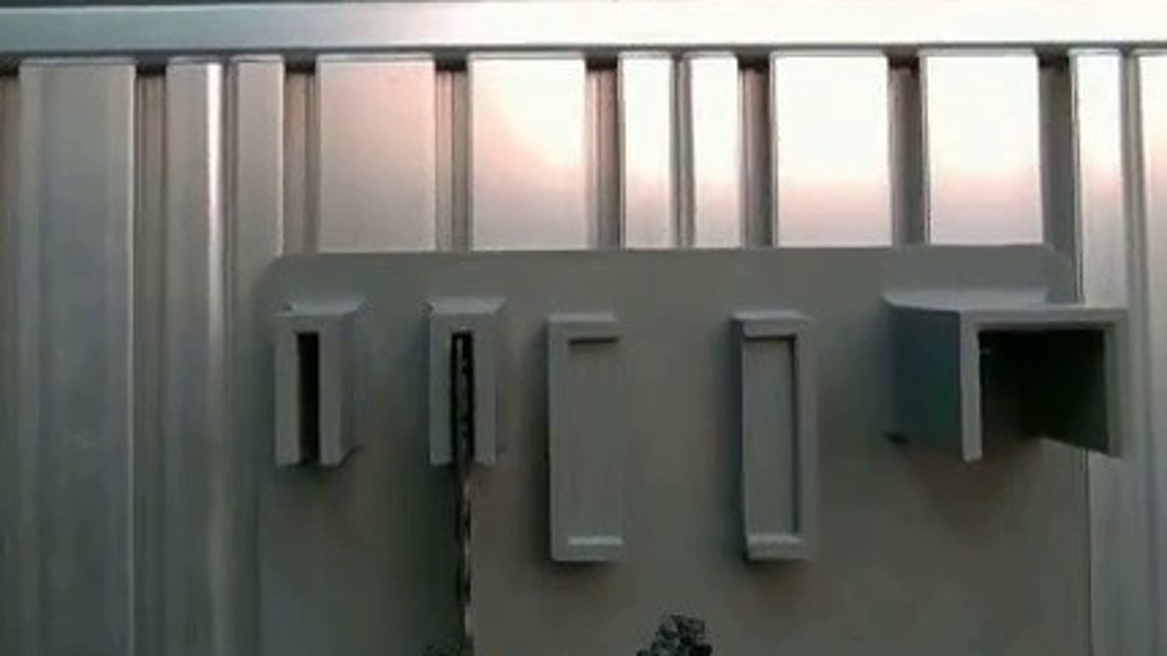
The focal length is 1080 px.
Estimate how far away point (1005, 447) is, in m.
0.274
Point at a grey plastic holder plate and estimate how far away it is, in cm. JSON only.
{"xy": [695, 453], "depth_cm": 27.3}
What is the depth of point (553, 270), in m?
0.275
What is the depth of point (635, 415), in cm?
27.3
